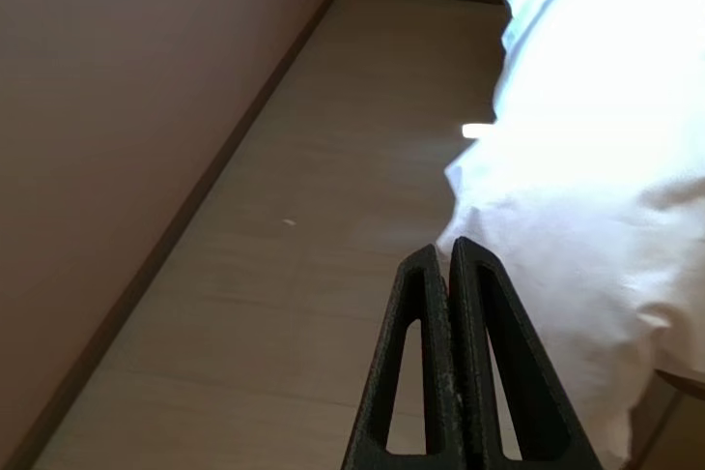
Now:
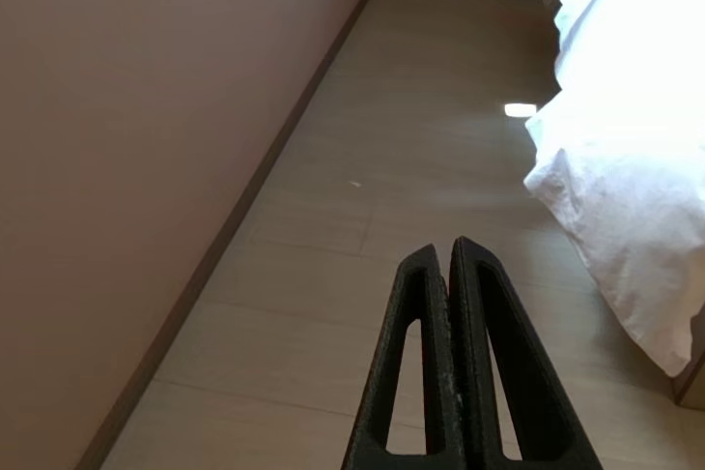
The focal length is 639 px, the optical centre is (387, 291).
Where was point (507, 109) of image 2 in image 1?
[465, 130]
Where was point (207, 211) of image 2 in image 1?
[105, 267]
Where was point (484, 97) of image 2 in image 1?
[440, 118]
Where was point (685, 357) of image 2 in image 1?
[622, 454]
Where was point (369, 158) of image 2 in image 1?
[308, 191]
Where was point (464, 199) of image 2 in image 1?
[408, 236]
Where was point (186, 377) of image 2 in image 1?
[72, 464]
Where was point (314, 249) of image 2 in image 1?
[235, 302]
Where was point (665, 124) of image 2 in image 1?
[585, 187]
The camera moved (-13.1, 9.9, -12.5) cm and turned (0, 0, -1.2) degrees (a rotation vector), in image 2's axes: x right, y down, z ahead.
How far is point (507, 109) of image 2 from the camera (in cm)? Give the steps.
Match in image 1: (465, 130)
Lens distortion: small
With the camera's turn undone = (465, 130) rotated by (0, 0, 1.2) degrees = (468, 132)
Parallax in x = 468 - 507 = -39 px
Pixels from centre = 468 - 387 = 81 px
Depth = (focal length * move right - pixels from centre * move ahead) / parallax = (639 * (-13.1) - 81 * (-12.5)) / (-39) = (-8370.9 - (-1012.5)) / (-39) = -7358.4 / (-39) = 188.7 cm
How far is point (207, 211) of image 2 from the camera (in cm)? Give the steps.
Match in image 1: (105, 267)
Lens distortion: small
With the camera's turn undone = (105, 267) rotated by (0, 0, 1.2) degrees = (106, 261)
Parallax in x = 106 - 207 = -101 px
Pixels from centre = 106 - 387 = -281 px
Depth = (focal length * move right - pixels from centre * move ahead) / parallax = (639 * (-13.1) - (-281) * (-12.5)) / (-101) = (-8370.9 - 3512.5) / (-101) = -11883.4 / (-101) = 117.7 cm
